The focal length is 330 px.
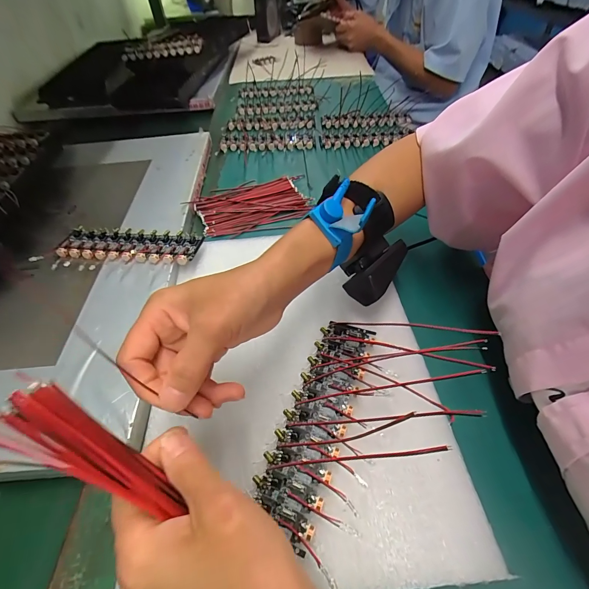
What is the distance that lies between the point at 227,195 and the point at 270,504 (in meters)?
0.364

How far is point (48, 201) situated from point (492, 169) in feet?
1.817

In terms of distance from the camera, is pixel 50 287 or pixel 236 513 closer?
pixel 236 513

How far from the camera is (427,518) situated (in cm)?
20.1

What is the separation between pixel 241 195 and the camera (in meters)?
0.443

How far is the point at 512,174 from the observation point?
232 millimetres

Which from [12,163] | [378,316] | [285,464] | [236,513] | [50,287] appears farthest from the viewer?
[12,163]

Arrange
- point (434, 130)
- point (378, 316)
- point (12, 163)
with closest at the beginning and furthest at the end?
point (434, 130) < point (378, 316) < point (12, 163)

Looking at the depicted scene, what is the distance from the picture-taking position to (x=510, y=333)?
0.740ft

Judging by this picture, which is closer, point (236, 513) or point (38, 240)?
point (236, 513)

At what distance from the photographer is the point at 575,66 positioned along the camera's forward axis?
0.624ft

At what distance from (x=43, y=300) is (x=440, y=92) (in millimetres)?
1038

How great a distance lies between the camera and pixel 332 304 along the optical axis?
315mm

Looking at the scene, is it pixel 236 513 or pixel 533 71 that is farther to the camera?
pixel 533 71

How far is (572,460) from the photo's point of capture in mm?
176

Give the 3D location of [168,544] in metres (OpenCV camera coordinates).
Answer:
(-0.049, 0.098, 0.130)

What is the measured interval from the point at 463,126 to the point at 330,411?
23.4cm

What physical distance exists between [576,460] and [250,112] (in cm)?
69.7

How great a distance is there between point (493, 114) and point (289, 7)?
4.186ft

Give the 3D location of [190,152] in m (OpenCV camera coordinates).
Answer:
(-0.161, -0.220, 0.515)

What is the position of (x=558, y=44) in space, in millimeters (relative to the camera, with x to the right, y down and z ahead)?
(158, -150, 199)

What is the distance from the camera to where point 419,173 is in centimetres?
27.8

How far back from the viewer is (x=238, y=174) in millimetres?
506
